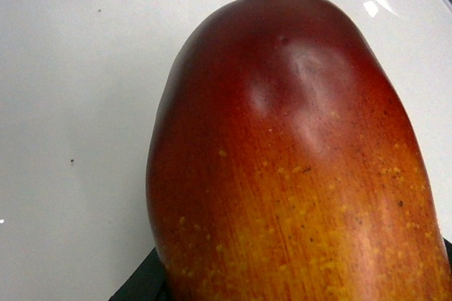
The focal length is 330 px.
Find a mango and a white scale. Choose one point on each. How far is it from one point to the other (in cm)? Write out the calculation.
Mango: pixel (297, 160), depth ≈ 6.0 cm
White scale: pixel (70, 95), depth ≈ 12.7 cm
Offset across the image ≈ 8.5 cm
Depth offset = 12.7 - 6.0 = 6.7 cm
Straight-line distance = √(offset across the image² + depth offset²) = √(8.5² + 6.7²) = 10.8 cm
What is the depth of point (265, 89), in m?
0.06
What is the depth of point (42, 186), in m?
0.12
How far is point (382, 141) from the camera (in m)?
0.06
